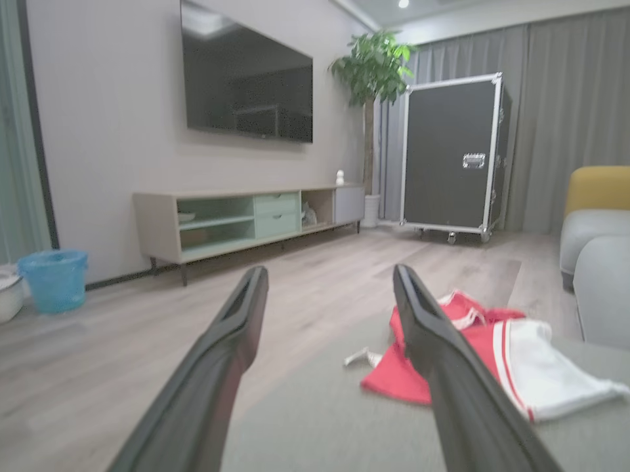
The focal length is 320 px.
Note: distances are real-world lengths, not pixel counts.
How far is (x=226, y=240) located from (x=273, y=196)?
440 mm

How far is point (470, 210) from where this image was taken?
8.348 feet

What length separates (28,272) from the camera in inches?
54.20

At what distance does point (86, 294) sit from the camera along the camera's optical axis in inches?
66.33

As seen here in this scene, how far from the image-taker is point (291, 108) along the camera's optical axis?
2.64 meters

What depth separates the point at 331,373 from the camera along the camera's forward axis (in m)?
0.39

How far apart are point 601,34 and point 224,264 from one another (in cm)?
382.3

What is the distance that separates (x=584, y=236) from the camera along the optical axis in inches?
60.04

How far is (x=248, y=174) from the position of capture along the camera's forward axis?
2494 mm

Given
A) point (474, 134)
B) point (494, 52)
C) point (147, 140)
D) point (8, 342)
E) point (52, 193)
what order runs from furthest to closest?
point (494, 52), point (474, 134), point (147, 140), point (52, 193), point (8, 342)

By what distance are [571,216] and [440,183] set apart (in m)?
0.95

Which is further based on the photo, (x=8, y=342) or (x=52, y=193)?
(x=52, y=193)

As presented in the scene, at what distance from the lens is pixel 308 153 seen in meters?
3.02

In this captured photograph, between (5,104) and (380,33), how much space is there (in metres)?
3.00

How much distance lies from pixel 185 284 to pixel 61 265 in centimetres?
55.9

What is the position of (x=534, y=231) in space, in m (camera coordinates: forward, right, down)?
(3.229, 2.294, -0.054)

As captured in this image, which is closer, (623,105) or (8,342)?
(8,342)

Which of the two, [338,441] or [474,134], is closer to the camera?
[338,441]

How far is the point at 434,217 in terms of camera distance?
8.913 feet

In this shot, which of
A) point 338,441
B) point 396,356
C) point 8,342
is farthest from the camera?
point 8,342

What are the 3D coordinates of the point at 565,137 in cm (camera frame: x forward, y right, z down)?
(298.2, 242.2, -96.1)

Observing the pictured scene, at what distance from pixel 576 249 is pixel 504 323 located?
1613 mm

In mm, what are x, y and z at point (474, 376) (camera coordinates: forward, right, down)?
(63, 33, 29)
